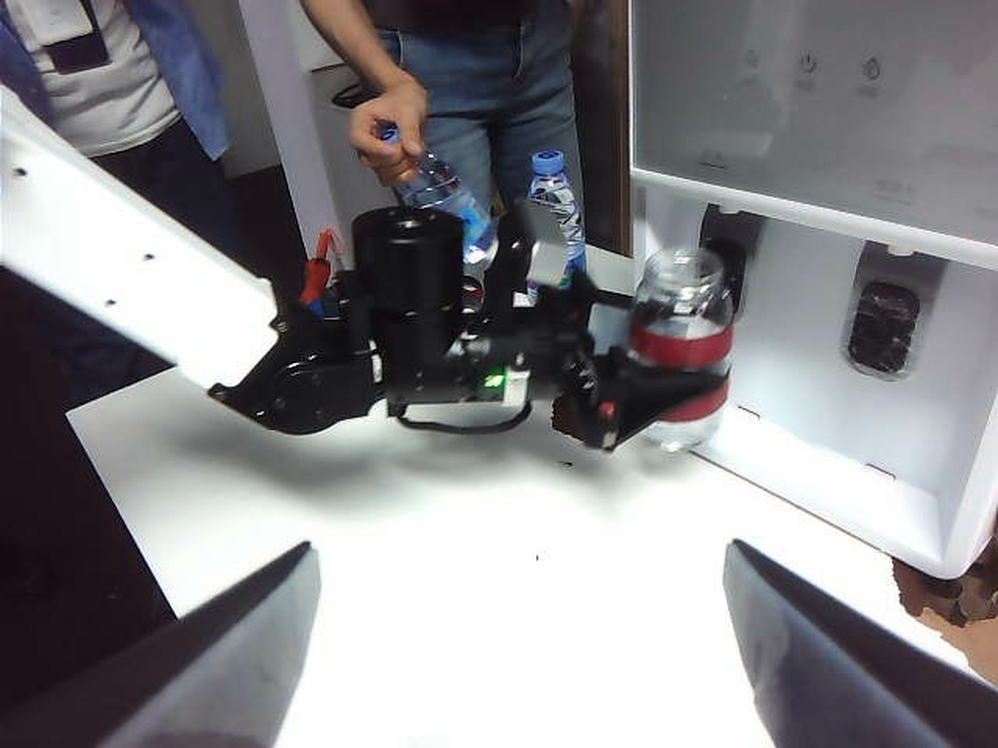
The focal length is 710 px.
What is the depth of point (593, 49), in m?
2.110
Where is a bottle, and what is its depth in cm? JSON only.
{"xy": [683, 310], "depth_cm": 41.0}
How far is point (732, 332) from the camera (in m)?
0.425
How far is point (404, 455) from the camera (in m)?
0.590
